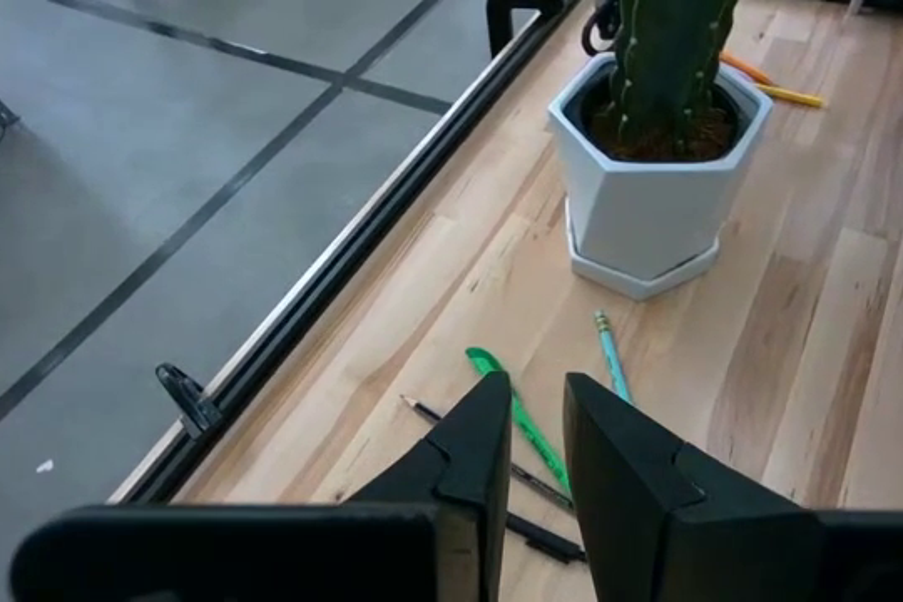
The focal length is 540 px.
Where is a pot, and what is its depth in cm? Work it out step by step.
Location: (646, 208)
Edge pixels: (556, 136), (730, 201)
Apparent span = √((730 - 556)² + (201 - 136)²) = 186 px
Real span ≈ 12.6 cm
Depth = focal length × real span / apparent span = 540 × 12.6 / 186 = 36.6 cm
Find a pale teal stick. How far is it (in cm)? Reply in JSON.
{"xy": [601, 316], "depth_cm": 43.4}
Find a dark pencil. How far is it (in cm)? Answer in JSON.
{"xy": [545, 492], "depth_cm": 36.8}
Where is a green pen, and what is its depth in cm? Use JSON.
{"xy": [549, 454], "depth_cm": 37.8}
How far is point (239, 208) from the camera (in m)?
1.860
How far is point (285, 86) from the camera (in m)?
2.237
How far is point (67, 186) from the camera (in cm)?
205.2
